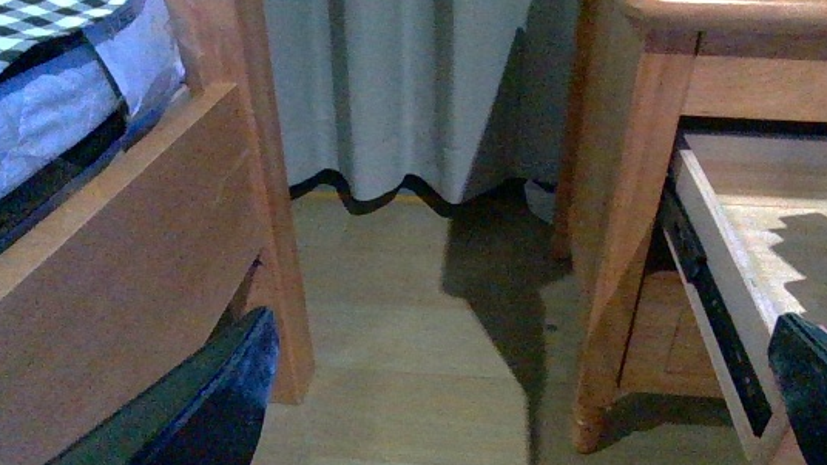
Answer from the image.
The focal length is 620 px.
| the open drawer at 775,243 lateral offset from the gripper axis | right: 18.1 cm |
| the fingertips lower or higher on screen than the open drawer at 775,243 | lower |
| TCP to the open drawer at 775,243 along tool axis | 23.6 cm |
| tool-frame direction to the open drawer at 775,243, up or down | down |
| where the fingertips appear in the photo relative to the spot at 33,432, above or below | above |
